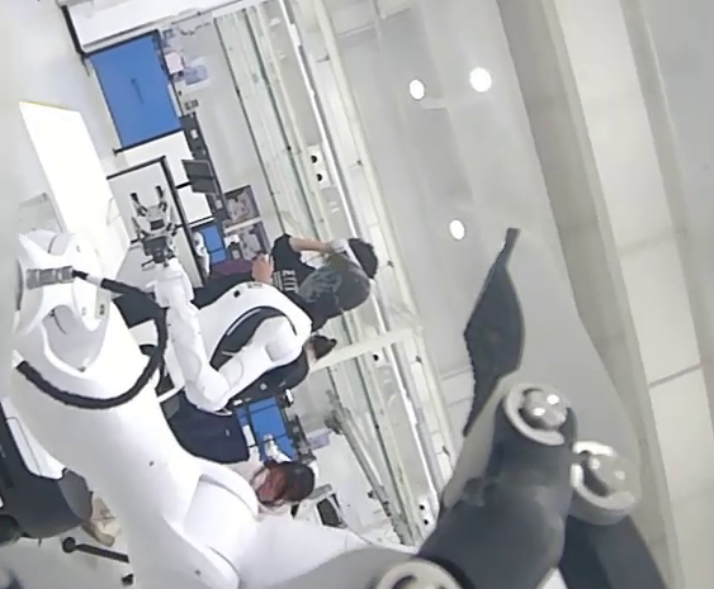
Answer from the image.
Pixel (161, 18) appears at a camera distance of 574 cm.
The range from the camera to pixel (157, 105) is 640 cm.
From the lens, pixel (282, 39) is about 700 cm away.
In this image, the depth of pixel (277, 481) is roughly 278 cm.
